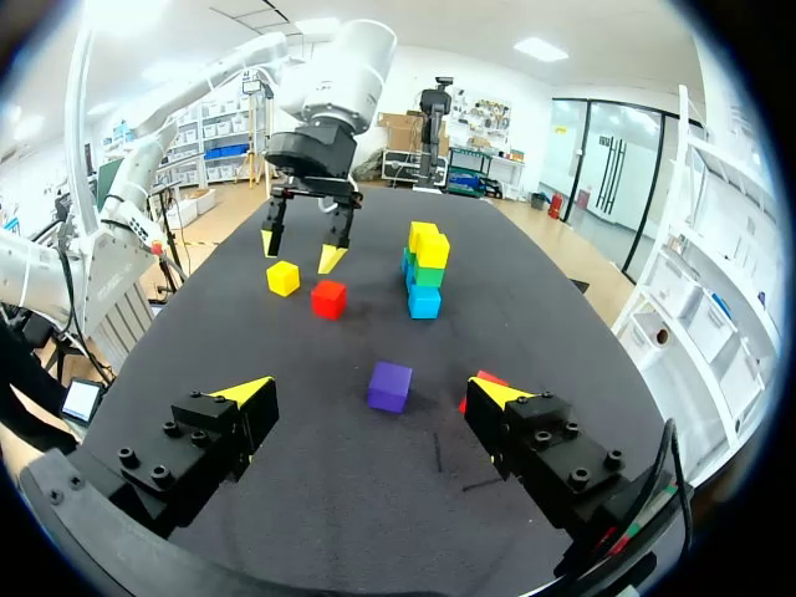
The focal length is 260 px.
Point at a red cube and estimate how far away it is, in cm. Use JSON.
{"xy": [330, 292], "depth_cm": 28.3}
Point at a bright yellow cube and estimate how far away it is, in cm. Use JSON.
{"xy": [418, 226], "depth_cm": 30.8}
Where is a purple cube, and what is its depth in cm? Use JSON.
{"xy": [388, 391], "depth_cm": 18.9}
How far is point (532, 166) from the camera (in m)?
3.962
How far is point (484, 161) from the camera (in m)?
3.918
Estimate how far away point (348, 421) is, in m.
0.193
